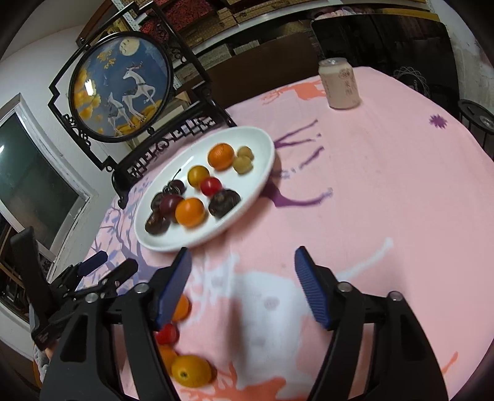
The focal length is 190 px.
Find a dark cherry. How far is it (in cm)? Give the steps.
Location: (223, 201)
Edge pixels: (211, 214), (234, 190)
Size in the image = √((234 − 211)² + (214 − 190)²) = 33 px
Actual size ≈ 3.8 cm
Depth = focal length × actual size / size in the image = 190 × 3.8 / 33 = 21.9 cm
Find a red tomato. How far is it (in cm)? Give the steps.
Location: (210, 185)
Edge pixels: (201, 192), (218, 179)
Size in the image = √((218 − 201)² + (192 − 179)²) = 21 px
Actual size ≈ 2.9 cm
Depth = focal length × actual size / size in the image = 190 × 2.9 / 21 = 26.2 cm
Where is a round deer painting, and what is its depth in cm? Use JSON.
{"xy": [120, 84], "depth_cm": 33.3}
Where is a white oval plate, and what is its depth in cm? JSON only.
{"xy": [254, 135], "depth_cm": 29.6}
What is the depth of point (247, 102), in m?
0.517
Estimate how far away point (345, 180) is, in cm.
19.1
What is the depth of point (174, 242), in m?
0.245
